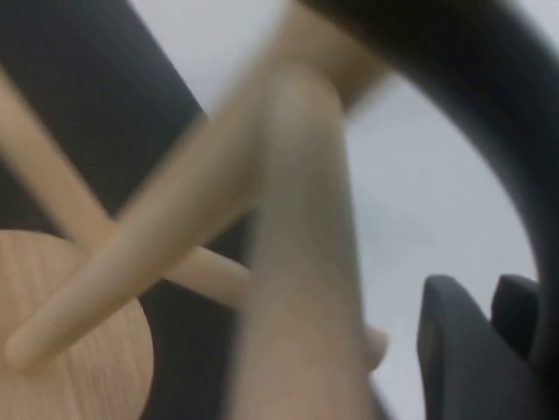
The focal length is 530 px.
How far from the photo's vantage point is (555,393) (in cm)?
7.7

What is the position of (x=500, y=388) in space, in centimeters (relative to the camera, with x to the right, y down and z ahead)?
(3.3, 2.5, 7.6)

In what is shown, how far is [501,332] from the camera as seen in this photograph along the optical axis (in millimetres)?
92

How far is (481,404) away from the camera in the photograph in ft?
0.238

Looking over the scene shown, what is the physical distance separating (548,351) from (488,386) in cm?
1.7

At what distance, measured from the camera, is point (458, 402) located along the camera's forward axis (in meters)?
0.077

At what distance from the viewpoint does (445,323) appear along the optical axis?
103 mm

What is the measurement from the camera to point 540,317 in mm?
95

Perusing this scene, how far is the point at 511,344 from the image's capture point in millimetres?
90

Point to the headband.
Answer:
[472, 79]

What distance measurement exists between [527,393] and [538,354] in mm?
14

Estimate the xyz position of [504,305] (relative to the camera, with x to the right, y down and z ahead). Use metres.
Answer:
(0.044, 0.017, 0.101)

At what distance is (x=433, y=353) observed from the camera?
0.364 feet

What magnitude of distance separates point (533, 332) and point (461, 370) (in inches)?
0.72
